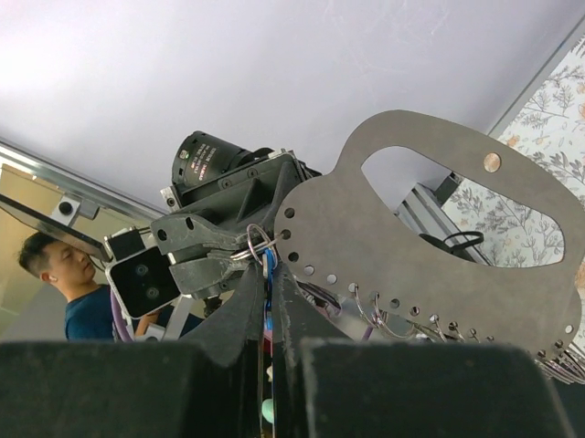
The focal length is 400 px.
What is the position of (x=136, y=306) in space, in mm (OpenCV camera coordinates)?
(-107, 60, 264)

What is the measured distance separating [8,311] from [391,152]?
10.369 feet

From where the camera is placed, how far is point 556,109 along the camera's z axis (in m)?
0.544

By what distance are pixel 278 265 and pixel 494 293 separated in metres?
0.101

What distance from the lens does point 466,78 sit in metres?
0.683

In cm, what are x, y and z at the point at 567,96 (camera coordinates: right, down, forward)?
(36.2, -16.2, 53.9)

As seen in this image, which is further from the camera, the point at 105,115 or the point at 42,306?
the point at 42,306

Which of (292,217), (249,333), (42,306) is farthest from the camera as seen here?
(42,306)

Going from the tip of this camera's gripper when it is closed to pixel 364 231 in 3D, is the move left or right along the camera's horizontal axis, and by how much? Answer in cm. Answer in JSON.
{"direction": "right", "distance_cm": 3.9}

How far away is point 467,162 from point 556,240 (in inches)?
14.30

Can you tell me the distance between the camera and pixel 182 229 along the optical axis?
0.749 ft

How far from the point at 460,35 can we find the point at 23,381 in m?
0.751

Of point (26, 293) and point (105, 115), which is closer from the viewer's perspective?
point (105, 115)

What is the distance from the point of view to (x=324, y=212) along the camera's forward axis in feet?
0.541

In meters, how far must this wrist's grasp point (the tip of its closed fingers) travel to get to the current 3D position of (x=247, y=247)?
0.018

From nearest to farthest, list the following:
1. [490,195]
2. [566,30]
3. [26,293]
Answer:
[490,195] < [566,30] < [26,293]

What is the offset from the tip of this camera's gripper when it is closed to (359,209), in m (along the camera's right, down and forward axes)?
(0.037, -0.024, 0.018)

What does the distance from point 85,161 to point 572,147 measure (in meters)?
0.758

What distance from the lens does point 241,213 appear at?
20.8 centimetres

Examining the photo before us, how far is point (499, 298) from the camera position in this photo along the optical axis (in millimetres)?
178

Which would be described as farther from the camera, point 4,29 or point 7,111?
point 7,111

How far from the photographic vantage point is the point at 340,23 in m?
0.631

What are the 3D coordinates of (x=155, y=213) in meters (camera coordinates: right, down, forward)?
(-0.264, -0.011, 0.749)

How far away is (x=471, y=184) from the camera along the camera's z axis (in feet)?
2.080

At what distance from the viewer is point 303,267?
162mm

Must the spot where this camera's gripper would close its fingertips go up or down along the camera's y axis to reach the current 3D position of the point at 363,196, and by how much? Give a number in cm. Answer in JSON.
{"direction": "up", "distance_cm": 2.9}

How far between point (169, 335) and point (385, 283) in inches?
26.51
